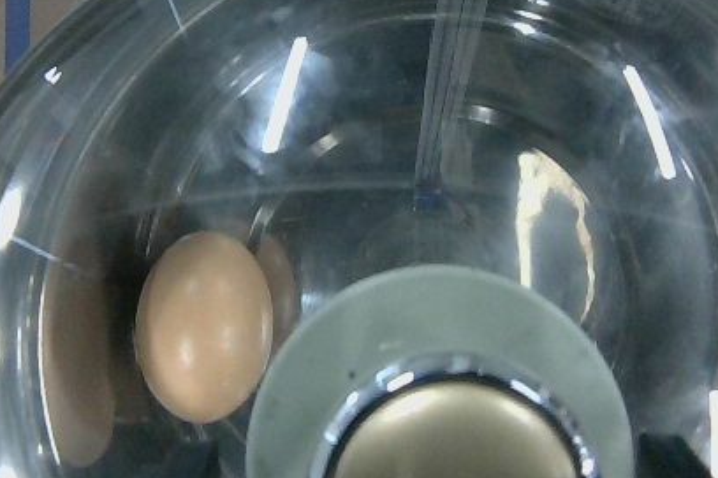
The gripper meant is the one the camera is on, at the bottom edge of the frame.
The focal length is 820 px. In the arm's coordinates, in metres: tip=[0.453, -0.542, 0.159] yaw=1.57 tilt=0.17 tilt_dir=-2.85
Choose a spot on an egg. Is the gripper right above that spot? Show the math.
Egg: pixel (205, 311)
Going straight down, the gripper lands at: (422, 466)
Offset right in the picture ≈ -0.063 m
Offset up in the picture ≈ 0.022 m
Picture right, in the arm's axes = (cos(yaw), sin(yaw)) = (cos(1.57), sin(1.57)) = (0.001, 1.000)
Picture up, in the arm's axes = (-sin(yaw), cos(yaw)) = (-1.000, 0.001)
Move = offset right × picture right + offset up × picture up = -0.063 × (0.001, 1.000) + 0.022 × (-1.000, 0.001) = (-0.022, -0.063) m
Target = tip + move = (0.453, -0.542) + (-0.022, -0.063) = (0.431, -0.605) m
Length of the move = √((-0.022)² + (-0.063)²) = 0.067 m
Lined up (within 0.02 m)? 0.067 ≥ 0.02, so no
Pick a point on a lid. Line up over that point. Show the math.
Lid: pixel (521, 65)
Going straight down, the gripper lands at: (422, 466)
Offset right in the picture ≈ 0.035 m
Offset up in the picture ≈ 0.096 m
Picture right, in the arm's axes = (cos(yaw), sin(yaw)) = (cos(1.57), sin(1.57)) = (0.001, 1.000)
Picture up, in the arm's axes = (-sin(yaw), cos(yaw)) = (-1.000, 0.001)
Move = offset right × picture right + offset up × picture up = 0.035 × (0.001, 1.000) + 0.096 × (-1.000, 0.001) = (-0.096, 0.035) m
Target = tip + move = (0.453, -0.542) + (-0.096, 0.035) = (0.357, -0.507) m
Length of the move = √((-0.096)² + 0.035²) = 0.102 m
Already lined up (within 0.02 m)? 0.102 ≥ 0.02, so no
